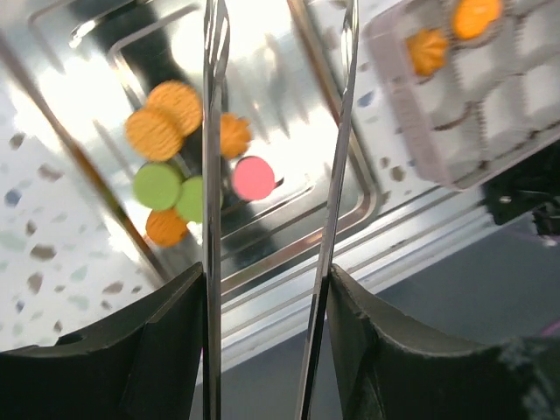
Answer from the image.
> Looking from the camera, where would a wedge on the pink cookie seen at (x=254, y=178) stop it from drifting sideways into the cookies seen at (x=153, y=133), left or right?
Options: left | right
left
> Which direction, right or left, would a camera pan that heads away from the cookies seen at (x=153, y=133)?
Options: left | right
right
